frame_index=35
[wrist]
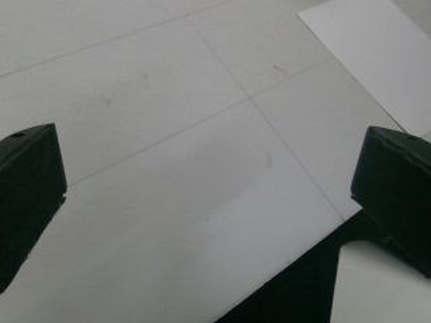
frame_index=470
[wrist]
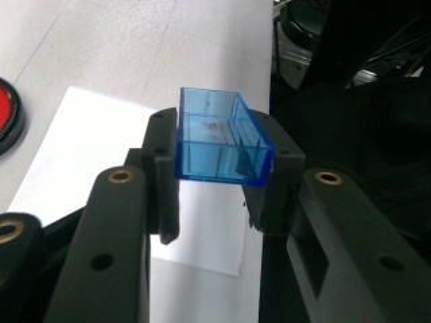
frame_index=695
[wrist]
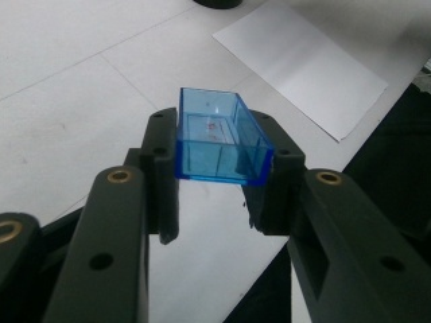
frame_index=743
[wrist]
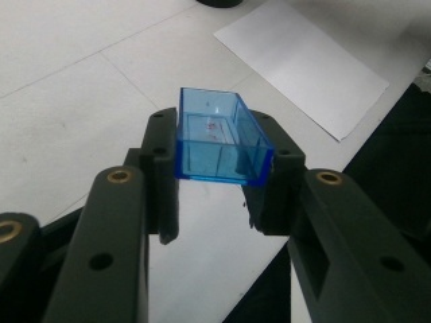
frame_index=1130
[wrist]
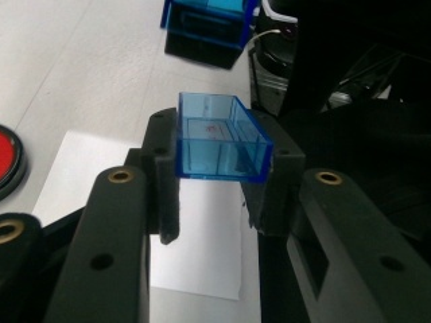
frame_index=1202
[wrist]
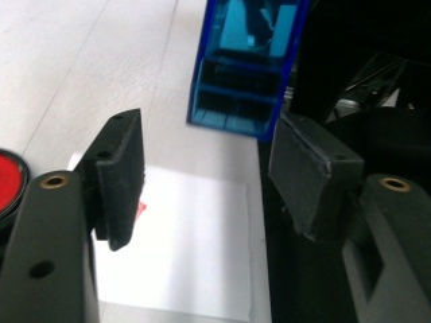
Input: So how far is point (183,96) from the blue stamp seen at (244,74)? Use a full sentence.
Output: The estimated distance from the blue stamp seen at (244,74) to point (183,96) is 212 mm.
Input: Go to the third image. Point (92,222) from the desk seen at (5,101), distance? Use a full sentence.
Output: The real-world distance between point (92,222) and the desk seen at (5,101) is approximately 178 mm.
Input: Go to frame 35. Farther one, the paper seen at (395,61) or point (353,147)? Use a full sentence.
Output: Of the paper seen at (395,61) and point (353,147), the one with the larger depth is the paper seen at (395,61).
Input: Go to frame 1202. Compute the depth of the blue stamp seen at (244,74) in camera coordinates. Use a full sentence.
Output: The camera sees the blue stamp seen at (244,74) at a depth of 103 mm.
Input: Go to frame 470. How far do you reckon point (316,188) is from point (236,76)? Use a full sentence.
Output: The real-world distance between point (316,188) and point (236,76) is approximately 211 mm.
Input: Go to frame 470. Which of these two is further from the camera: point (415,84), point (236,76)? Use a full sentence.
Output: For point (415,84) versus point (236,76), the deeper object is point (415,84).
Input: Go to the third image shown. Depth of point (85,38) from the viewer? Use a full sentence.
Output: In camera coordinates, point (85,38) has a depth of 229 mm.
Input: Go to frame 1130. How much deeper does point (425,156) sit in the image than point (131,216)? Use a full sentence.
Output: Depth-wise, point (425,156) exceeds point (131,216) by 202 mm.
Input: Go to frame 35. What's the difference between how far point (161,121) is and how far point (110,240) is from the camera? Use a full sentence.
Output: The offset in depth of point (161,121) relative to point (110,240) is 37 mm.
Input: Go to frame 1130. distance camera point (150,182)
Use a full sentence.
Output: In camera coordinates, point (150,182) has a depth of 86 mm.
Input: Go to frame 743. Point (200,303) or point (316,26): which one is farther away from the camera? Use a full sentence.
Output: Given point (200,303) and point (316,26), the farther one from the lens is point (316,26).
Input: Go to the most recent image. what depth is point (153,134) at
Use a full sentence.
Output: From where the picture was taken, point (153,134) is about 267 mm away.
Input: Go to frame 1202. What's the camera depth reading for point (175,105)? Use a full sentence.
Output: The camera sees point (175,105) at a depth of 295 mm.
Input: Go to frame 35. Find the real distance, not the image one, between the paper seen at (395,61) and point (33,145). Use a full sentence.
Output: The Euclidean distance from the paper seen at (395,61) to point (33,145) measures 302 mm.
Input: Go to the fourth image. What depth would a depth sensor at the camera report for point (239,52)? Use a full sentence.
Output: Measured from the camera, point (239,52) is 266 mm away.
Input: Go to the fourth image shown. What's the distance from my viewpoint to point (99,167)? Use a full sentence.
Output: The camera's distance to point (99,167) comes out to 182 mm.
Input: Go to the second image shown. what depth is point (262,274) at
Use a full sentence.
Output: The camera depth at point (262,274) is 197 mm.
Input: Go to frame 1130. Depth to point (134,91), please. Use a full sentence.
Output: Along the camera's viewing axis, point (134,91) is 273 mm out.
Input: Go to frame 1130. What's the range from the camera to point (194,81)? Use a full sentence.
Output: The estimated depth of point (194,81) from the camera is 307 mm.
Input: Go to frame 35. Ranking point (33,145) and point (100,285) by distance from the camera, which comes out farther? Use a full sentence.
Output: Of the two, point (33,145) and point (100,285), the farther is point (100,285).
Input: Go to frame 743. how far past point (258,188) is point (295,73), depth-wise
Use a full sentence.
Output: The depth of point (295,73) exceeds that of point (258,188) by 173 mm.
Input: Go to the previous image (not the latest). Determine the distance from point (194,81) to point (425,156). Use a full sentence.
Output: As the crow flies, point (194,81) to point (425,156) is 220 mm.
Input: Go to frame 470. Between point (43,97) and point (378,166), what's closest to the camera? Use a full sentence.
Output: Between point (43,97) and point (378,166), the one more in the foreground is point (43,97).
